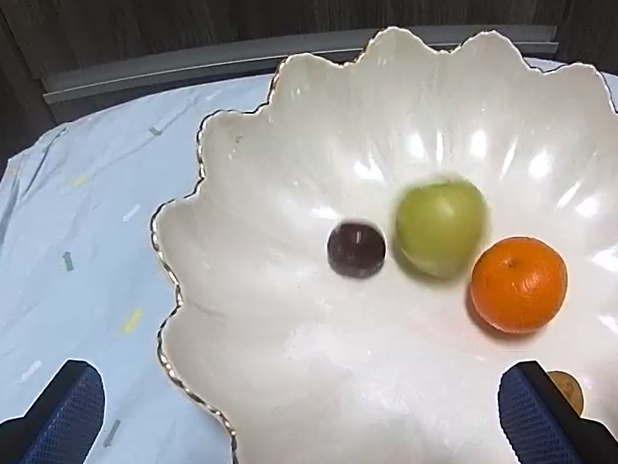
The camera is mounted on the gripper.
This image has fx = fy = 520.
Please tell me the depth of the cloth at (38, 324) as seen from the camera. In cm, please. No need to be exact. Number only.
27
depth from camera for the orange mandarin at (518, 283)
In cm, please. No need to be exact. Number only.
22
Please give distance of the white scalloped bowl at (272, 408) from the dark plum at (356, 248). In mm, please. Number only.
92
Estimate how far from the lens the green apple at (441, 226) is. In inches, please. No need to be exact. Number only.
9
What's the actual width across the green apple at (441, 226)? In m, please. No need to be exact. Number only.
0.04
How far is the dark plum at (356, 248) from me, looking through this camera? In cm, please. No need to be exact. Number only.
26
